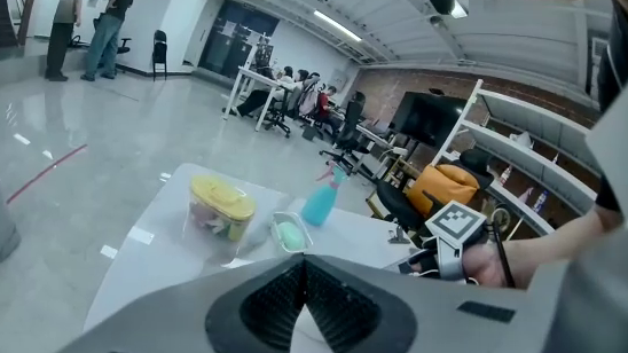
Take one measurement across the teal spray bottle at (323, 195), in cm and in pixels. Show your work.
Real size ≈ 18.7 cm
Edge pixels: (310, 222), (339, 167)
Size in pixels = √((339 − 310)² + (222 − 167)²) = 62 px
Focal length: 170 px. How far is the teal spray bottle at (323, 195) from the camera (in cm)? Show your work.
Distance = focal length × real size / size in pixels = 170 × 18.7 / 62 = 51.3 cm
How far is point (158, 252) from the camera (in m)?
0.24
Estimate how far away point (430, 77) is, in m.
2.60
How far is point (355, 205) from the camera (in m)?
1.86
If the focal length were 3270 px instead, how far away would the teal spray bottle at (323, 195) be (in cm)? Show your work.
Distance = focal length × real size / size in pixels = 3270 × 18.7 / 62 = 986.3 cm
